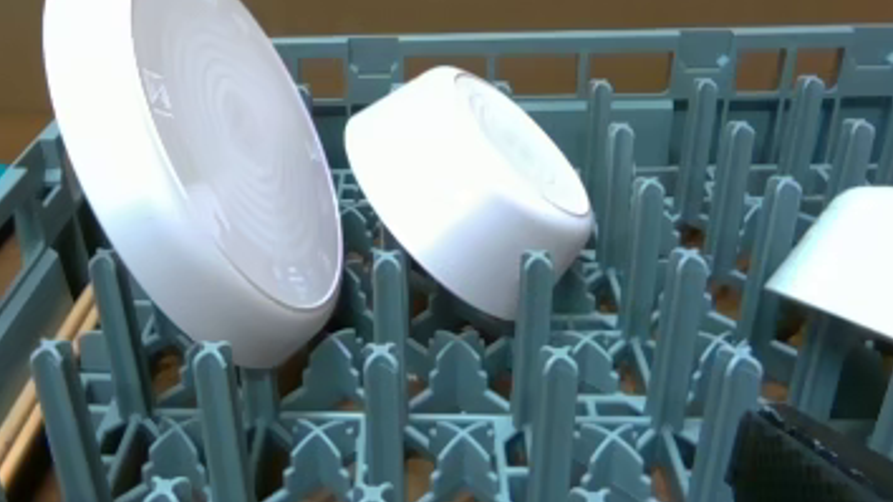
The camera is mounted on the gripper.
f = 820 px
(1) After going 10 inches forward, am I still short of the white bowl seen at (x=182, y=114)? Answer yes or no.
Solution: No.
(2) Along the approach axis only, how far from the fingertips to the grey dish rack seen at (x=558, y=422) in inches? Roughly is fine. Just the number.
Solution: 5
(3) The white bowl seen at (x=182, y=114) sideways from the fingers: how far in inches? Roughly is fine. Just the number. Positive means right.
Solution: -2
